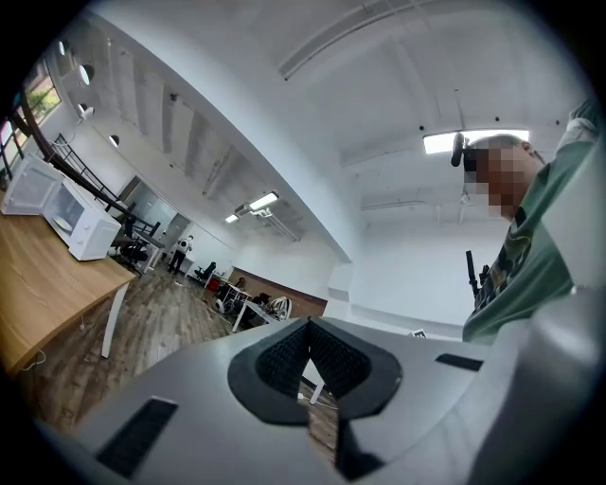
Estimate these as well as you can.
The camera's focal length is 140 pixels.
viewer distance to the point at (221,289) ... 178 in.
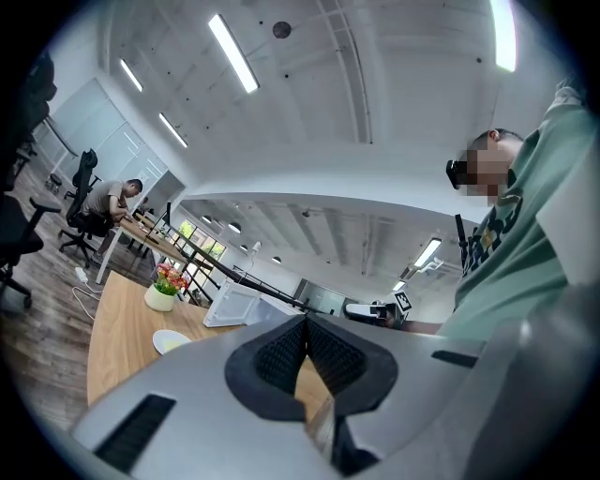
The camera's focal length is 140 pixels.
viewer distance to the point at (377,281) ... 227 in.
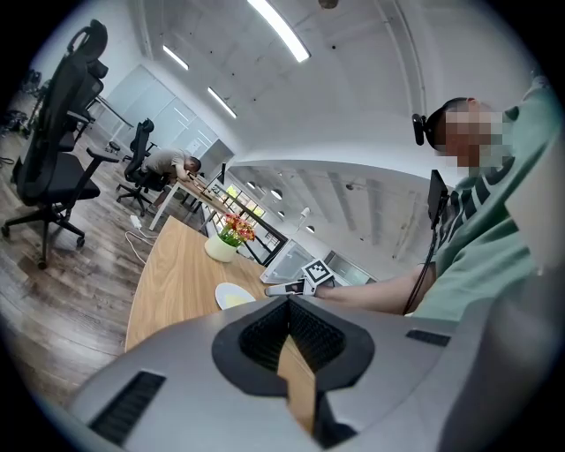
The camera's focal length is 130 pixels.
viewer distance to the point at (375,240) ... 198 in.
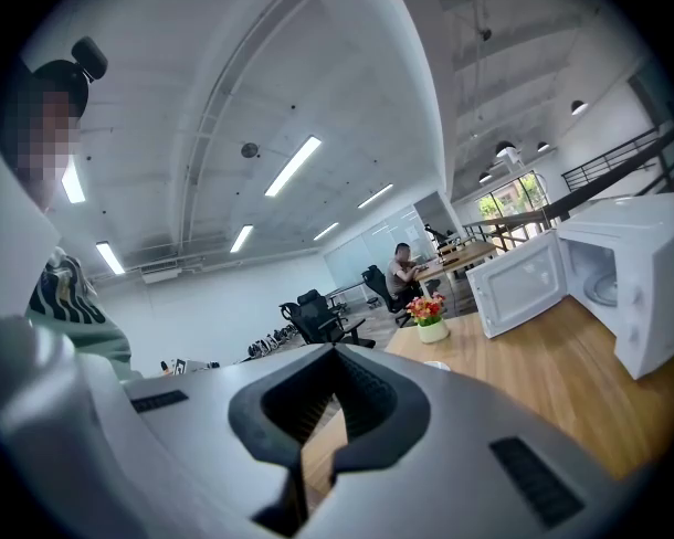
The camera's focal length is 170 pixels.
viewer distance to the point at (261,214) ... 167 in.
